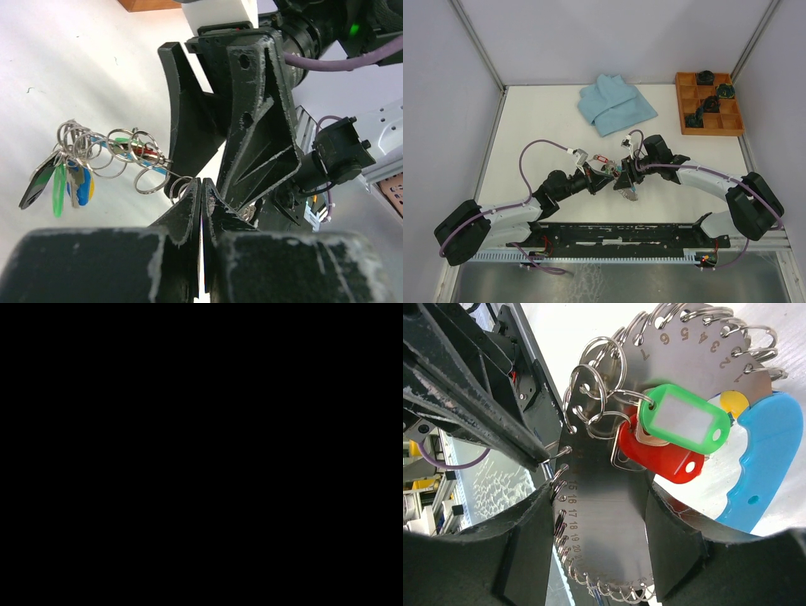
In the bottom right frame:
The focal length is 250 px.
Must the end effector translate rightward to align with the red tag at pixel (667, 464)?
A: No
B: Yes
B
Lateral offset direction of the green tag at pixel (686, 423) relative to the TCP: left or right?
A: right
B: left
A
